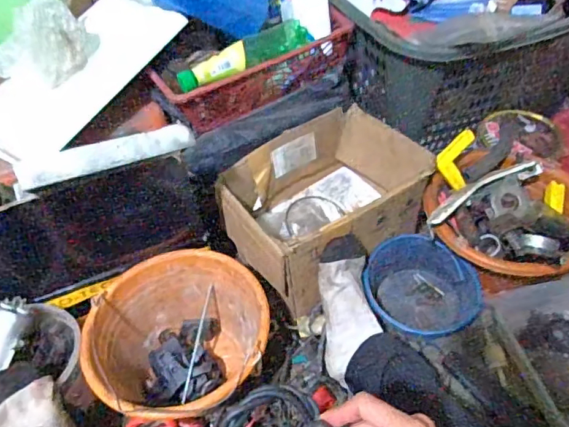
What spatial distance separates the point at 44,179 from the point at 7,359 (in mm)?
248

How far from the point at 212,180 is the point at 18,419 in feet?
1.42

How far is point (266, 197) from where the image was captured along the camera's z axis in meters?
0.84

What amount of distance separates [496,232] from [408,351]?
0.23m

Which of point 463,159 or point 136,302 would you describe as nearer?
point 136,302

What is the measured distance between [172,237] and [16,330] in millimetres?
264

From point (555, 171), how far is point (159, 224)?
2.135 feet

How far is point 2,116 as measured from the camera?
0.71 meters

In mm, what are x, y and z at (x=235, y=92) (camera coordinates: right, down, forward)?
(-78, -189, 786)

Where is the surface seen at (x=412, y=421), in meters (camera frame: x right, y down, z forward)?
(0.090, 0.146, 0.319)

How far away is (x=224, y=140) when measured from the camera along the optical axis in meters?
0.79

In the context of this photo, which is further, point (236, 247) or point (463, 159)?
point (463, 159)

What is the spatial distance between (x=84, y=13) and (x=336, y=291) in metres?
0.59

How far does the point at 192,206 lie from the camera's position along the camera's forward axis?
78.7 centimetres

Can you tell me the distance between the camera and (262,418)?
0.37 m

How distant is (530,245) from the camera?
688 mm

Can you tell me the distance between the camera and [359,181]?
2.998 ft

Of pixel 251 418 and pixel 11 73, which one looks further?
pixel 11 73

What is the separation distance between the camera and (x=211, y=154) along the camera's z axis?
0.78 meters

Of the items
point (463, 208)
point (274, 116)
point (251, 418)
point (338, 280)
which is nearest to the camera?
point (251, 418)

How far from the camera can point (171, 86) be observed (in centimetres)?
78.8

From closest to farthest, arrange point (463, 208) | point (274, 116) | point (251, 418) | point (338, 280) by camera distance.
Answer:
point (251, 418)
point (338, 280)
point (463, 208)
point (274, 116)

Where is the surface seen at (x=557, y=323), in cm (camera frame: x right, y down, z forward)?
(46.3, 18.9, 78.7)
